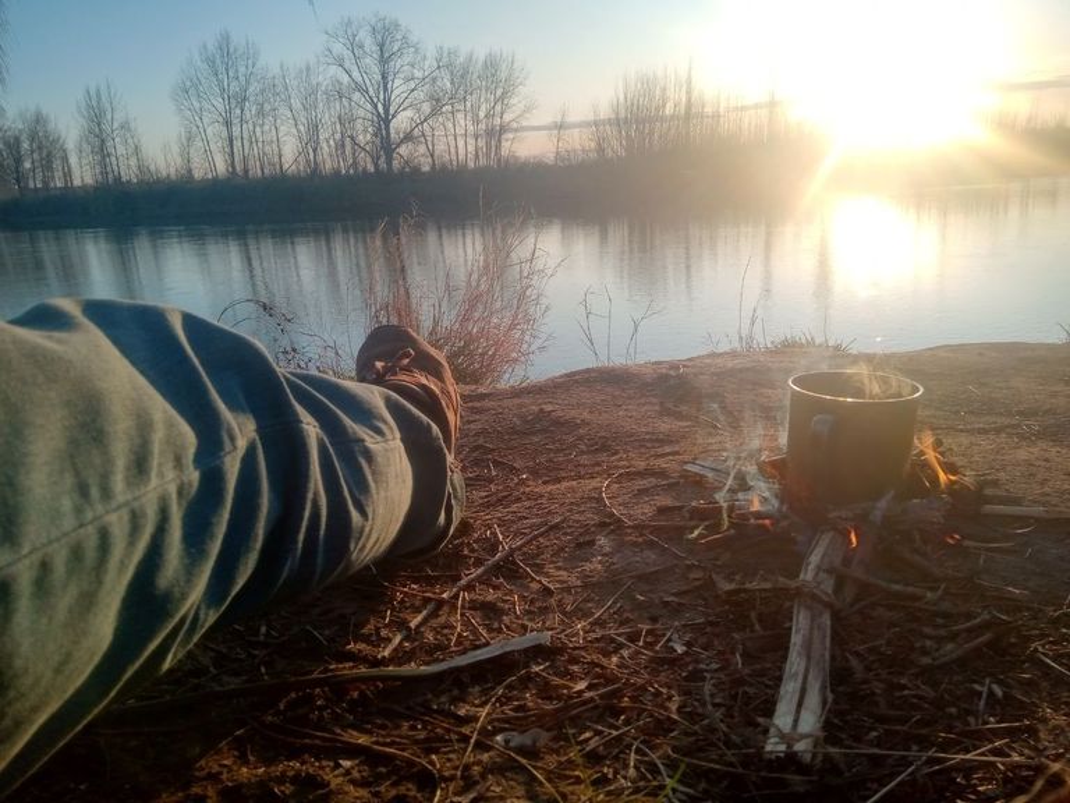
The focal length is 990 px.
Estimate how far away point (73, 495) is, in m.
0.525
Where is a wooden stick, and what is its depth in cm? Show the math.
Position in the image: (335, 679)
Edge pixels: (105, 717), (548, 641)
Apparent span = √((548 - 105)² + (717 - 641)²) = 449 px
Actual span ≈ 30.5 cm
Depth = focal length · actual span / apparent span = 990 · 30.5 / 449 = 67.2 cm
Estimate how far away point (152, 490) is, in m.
0.559
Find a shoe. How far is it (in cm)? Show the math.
Position in the image: (413, 375)
Edge pixels: (371, 332), (460, 424)
Apparent span = √((460 - 371)² + (424 - 332)²) = 128 px
Actual span ≈ 12.0 cm
Depth = focal length · actual span / apparent span = 990 · 12.0 / 128 = 92.8 cm
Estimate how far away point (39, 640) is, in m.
0.505
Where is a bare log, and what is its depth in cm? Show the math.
Position in the image: (807, 655)
Edge pixels: (790, 753), (829, 530)
Apparent span = √((829 - 790)² + (753 - 530)²) = 226 px
Actual span ≈ 15.0 cm
Depth = focal length · actual span / apparent span = 990 · 15.0 / 226 = 65.7 cm
